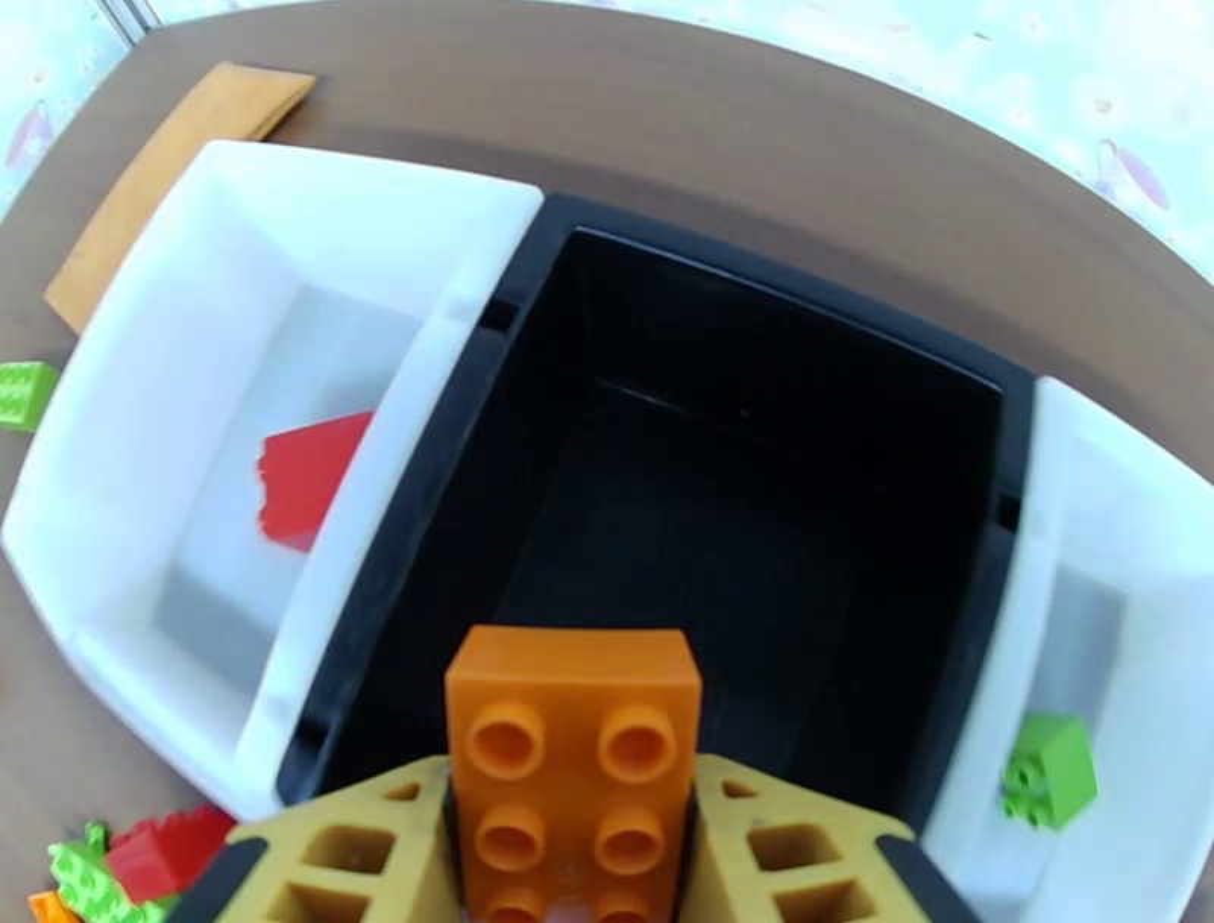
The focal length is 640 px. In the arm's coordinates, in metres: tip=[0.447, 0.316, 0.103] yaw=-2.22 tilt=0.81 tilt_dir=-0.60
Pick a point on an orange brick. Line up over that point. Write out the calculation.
Orange brick: pixel (574, 729)
Going straight down, the gripper lands at: (600, 786)
Gap right in the picture ≈ -0.001 m
Gap up in the picture ≈ 0.012 m
Picture right, in the arm's axes = (cos(yaw), sin(yaw)) = (cos(-2.22), sin(-2.22)) = (-0.605, -0.797)
Picture up, in the arm's axes = (-sin(yaw), cos(yaw)) = (0.797, -0.605)
Move = gap right × picture right + gap up × picture up = -0.001 × (-0.605, -0.797) + 0.012 × (0.797, -0.605) = (0.010, -0.006) m
Goal = tip + move = (0.447, 0.316) + (0.010, -0.006) = (0.457, 0.310) m
Length of the move = √(0.010² + (-0.006)²) = 0.012 m
Lined up before moving (within 0.02 m)? 0.012 < 0.02, so yes
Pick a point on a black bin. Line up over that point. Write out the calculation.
Black bin: pixel (729, 500)
Going straight down, the gripper lands at: (600, 786)
Gap right in the picture ≈ 0.037 m
Gap up in the picture ≈ 0.068 m
Picture right, in the arm's axes = (cos(yaw), sin(yaw)) = (cos(-2.22), sin(-2.22)) = (-0.605, -0.797)
Picture up, in the arm's axes = (-sin(yaw), cos(yaw)) = (0.797, -0.605)
Move = gap right × picture right + gap up × picture up = 0.037 × (-0.605, -0.797) + 0.068 × (0.797, -0.605) = (0.032, -0.071) m
Goal = tip + move = (0.447, 0.316) + (0.032, -0.071) = (0.479, 0.245) m
Length of the move = √(0.032² + (-0.071)²) = 0.078 m
Lined up before moving (within 0.02 m)? 0.078 ≥ 0.02, so no
